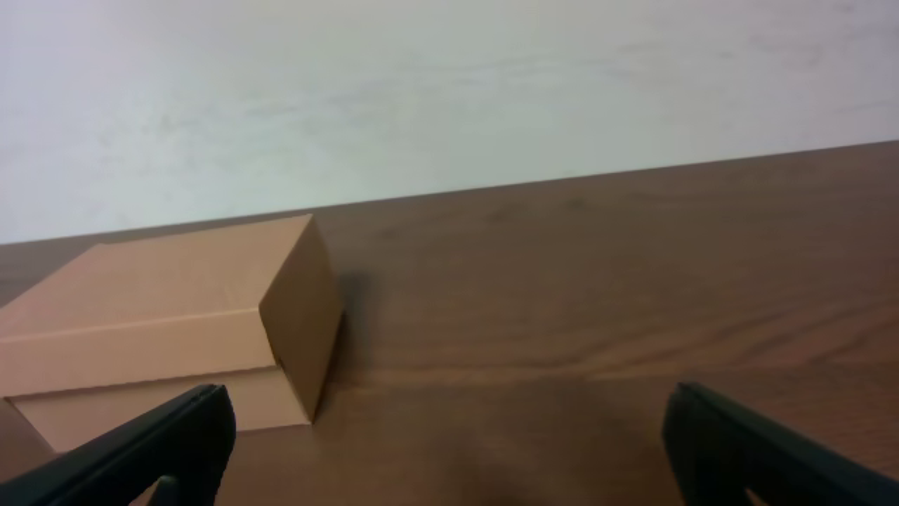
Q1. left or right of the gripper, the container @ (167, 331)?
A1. left

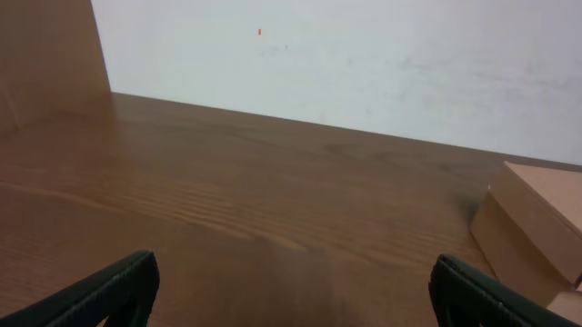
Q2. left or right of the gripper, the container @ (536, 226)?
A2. right

